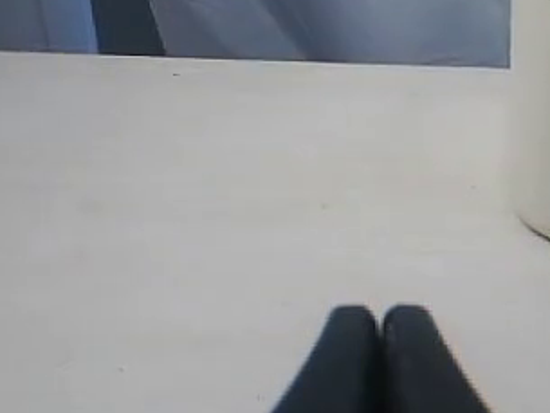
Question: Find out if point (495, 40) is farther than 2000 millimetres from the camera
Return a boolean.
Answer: False

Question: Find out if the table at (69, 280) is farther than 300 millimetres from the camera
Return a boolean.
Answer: True

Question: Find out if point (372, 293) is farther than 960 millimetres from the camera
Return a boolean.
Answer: False

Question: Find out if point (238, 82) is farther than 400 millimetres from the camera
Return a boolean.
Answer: True

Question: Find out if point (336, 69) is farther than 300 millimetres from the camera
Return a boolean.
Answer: True

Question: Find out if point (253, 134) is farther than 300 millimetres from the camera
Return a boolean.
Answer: True

